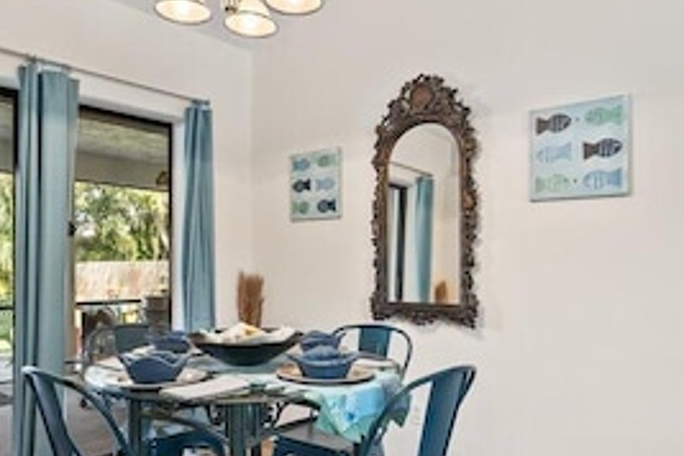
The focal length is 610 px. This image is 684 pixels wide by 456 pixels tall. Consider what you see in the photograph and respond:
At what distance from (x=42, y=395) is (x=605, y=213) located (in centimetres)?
237

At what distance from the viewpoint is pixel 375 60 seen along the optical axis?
3645mm

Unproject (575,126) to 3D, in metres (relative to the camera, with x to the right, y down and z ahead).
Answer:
(1.06, -0.45, 2.88)

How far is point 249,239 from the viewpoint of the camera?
4.31 meters

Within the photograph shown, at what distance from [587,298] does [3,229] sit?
4.13 metres

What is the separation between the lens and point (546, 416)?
9.52 feet

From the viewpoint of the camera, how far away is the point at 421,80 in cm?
337

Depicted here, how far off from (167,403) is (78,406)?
297 centimetres

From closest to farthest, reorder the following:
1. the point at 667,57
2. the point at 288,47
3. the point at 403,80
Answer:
the point at 667,57 < the point at 403,80 < the point at 288,47

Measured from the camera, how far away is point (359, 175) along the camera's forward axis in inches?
146

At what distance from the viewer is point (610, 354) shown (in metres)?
2.74

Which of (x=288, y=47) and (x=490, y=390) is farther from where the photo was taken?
(x=288, y=47)

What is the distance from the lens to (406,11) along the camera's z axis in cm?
351

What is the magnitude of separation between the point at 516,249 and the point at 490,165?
0.45 metres

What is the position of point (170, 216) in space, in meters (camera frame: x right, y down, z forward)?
(-1.18, -0.06, 4.13)

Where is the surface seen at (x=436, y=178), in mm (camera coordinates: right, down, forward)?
(501, -253, 3344)

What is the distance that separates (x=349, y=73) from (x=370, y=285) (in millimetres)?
1293

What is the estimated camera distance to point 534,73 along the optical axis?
303 centimetres

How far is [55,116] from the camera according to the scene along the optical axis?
3.18 m

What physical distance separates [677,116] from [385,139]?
4.81 ft

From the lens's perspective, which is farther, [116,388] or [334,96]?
[334,96]

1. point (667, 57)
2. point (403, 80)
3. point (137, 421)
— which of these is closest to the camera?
point (137, 421)

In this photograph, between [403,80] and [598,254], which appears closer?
[598,254]
